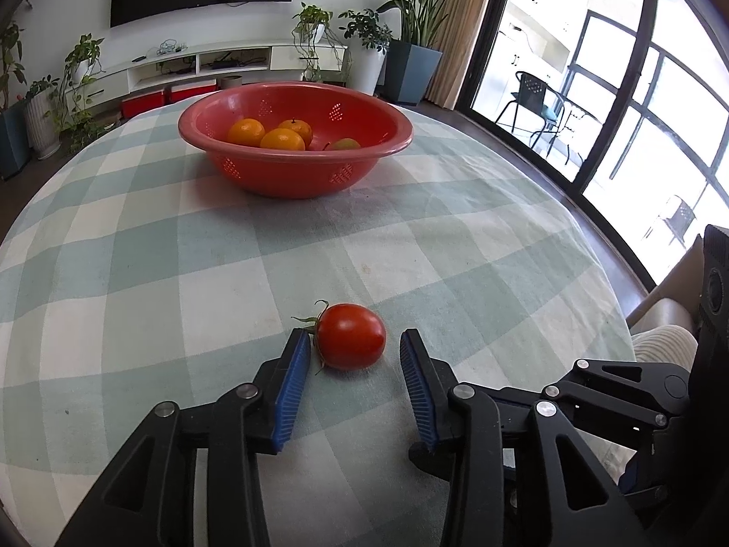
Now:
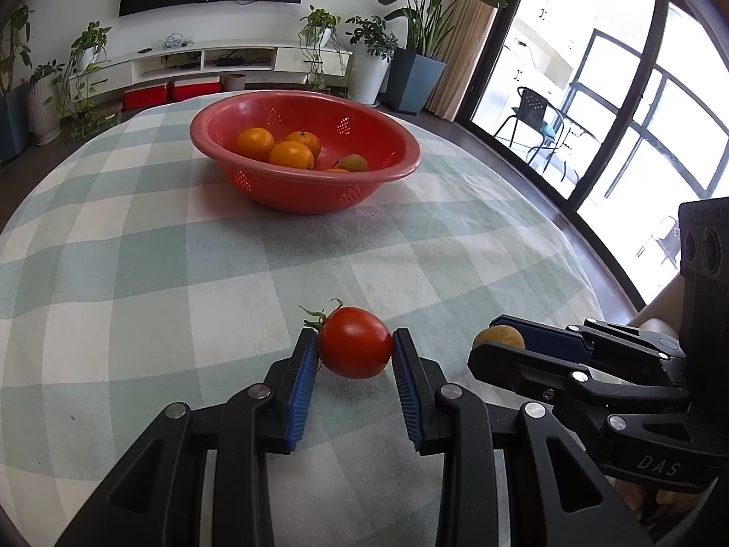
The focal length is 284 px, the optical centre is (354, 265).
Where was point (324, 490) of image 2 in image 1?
[318, 483]
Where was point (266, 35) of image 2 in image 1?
[260, 35]
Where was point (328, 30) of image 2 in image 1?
[321, 25]
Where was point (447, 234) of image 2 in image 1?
[447, 213]
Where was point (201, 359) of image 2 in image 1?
[192, 348]
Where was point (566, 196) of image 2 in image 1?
[571, 179]
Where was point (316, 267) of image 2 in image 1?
[308, 251]
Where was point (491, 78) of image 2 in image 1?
[488, 64]
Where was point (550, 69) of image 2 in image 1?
[547, 52]
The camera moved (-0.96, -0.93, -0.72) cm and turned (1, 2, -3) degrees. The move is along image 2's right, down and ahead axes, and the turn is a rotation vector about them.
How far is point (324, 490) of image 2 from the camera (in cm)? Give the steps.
In image 1: (318, 483)
Lens distortion: too large to triangulate
Depth by eye: about 9.7 cm
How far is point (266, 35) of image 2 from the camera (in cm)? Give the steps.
In image 1: (260, 35)
Lens distortion: too large to triangulate
Depth by eye: about 149.3 cm
